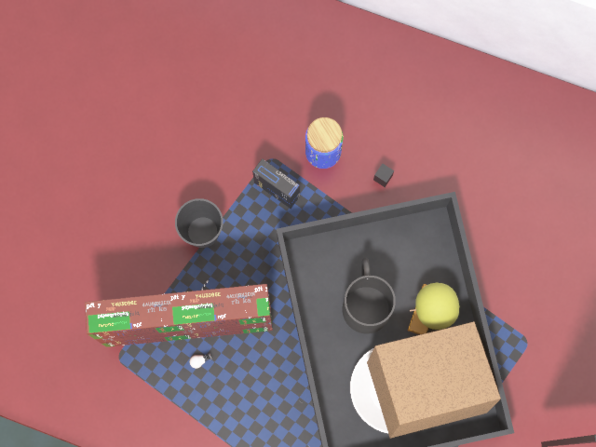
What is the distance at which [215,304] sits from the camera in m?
1.84

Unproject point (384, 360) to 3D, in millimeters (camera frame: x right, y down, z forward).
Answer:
(133, 213, 1889)

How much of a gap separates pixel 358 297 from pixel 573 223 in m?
0.39

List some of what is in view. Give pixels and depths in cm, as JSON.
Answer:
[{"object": "mug", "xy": [368, 302], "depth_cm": 203.5}, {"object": "jar", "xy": [323, 142], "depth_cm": 197.9}]

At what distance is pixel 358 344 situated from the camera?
2024mm

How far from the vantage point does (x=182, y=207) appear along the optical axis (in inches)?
78.37

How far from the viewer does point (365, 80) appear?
83.47 inches

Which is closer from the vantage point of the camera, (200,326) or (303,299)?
(200,326)

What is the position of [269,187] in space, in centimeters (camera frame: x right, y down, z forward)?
(-4.7, -6.0, 202.9)

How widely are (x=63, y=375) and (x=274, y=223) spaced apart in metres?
0.43

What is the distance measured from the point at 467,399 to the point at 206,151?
0.62 m

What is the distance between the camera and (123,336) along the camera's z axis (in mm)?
1912

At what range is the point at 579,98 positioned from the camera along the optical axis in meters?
2.11

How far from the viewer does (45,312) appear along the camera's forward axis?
2039mm

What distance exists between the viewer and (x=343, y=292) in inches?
80.39

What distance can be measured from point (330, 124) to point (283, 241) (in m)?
0.21

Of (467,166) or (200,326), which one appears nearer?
(200,326)
